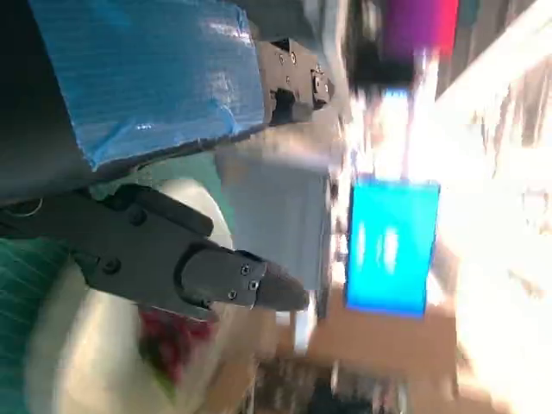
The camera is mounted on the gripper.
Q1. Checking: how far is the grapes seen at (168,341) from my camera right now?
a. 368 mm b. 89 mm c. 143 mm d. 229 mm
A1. a.

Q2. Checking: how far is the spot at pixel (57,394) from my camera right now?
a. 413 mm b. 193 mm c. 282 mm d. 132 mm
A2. b.

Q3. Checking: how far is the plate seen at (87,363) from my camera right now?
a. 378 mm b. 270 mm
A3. b.

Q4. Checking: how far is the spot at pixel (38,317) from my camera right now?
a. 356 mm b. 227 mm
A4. b.

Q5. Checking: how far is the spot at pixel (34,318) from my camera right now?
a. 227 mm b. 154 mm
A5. a.

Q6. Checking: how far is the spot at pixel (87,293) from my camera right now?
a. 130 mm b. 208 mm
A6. b.

